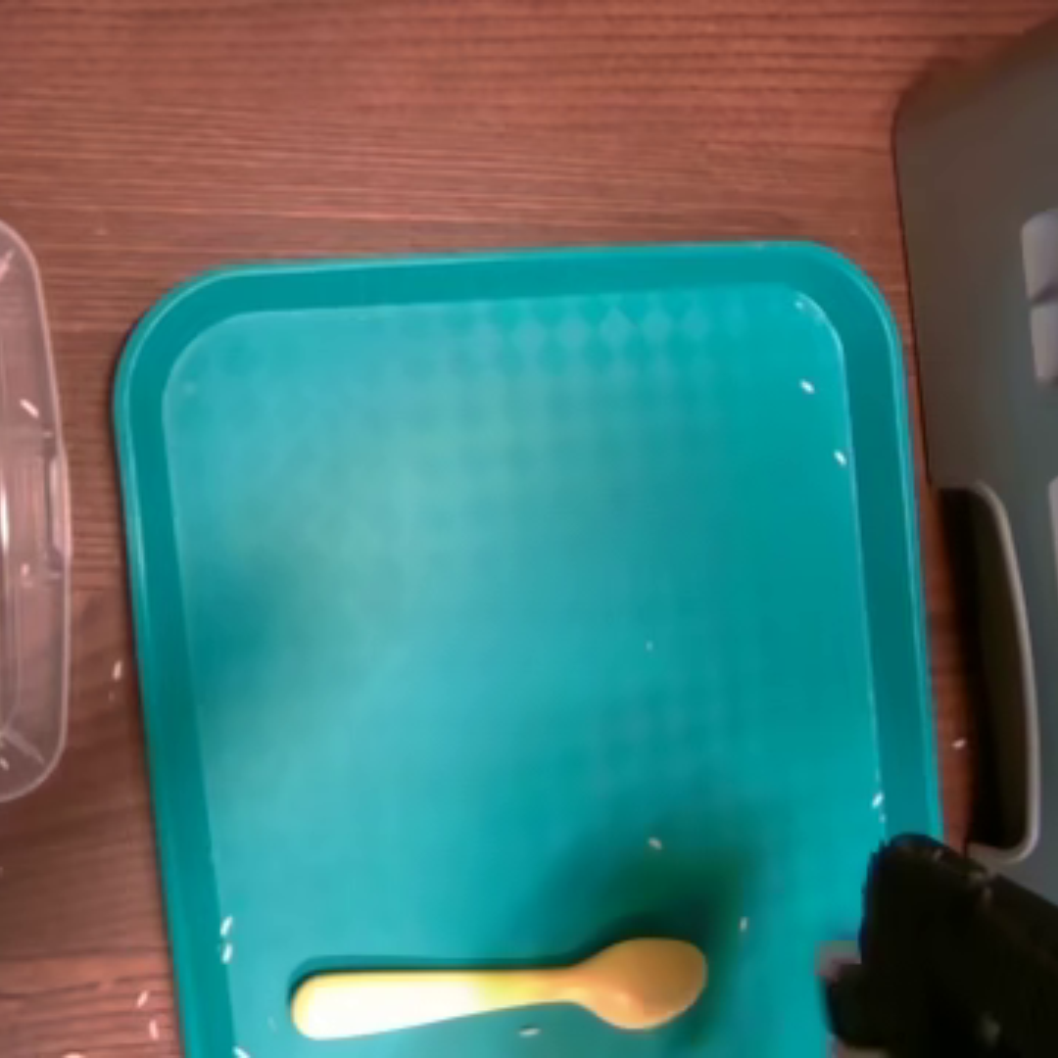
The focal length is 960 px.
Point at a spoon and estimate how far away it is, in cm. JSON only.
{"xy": [639, 980], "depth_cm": 36.5}
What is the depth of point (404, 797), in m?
0.346
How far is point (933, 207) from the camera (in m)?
0.382
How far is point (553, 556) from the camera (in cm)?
36.0
